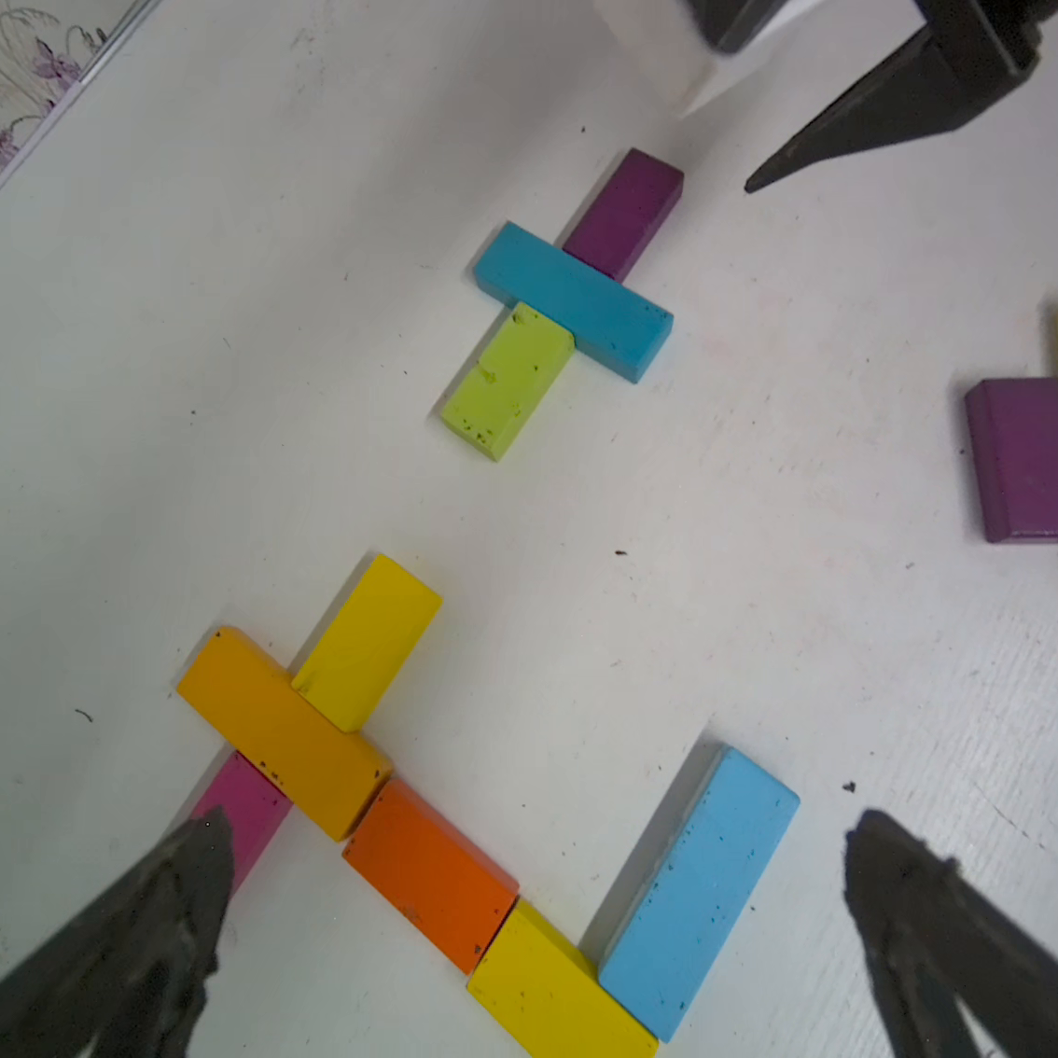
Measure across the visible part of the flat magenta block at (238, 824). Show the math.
Real size ≈ 3.2 cm
Opposite edges: (201, 797), (267, 845)
Size in the image = √((267 − 201)² + (845 − 797)²) = 82 px
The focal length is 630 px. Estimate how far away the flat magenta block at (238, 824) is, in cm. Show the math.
Distance = focal length × real size ÷ size in the image = 630 × 3.2 ÷ 82 = 24.6 cm
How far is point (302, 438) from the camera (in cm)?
29.2
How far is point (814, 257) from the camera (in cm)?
28.2
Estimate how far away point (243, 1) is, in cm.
37.0
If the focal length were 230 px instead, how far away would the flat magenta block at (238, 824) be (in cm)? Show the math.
Distance = focal length × real size ÷ size in the image = 230 × 3.2 ÷ 82 = 9.0 cm
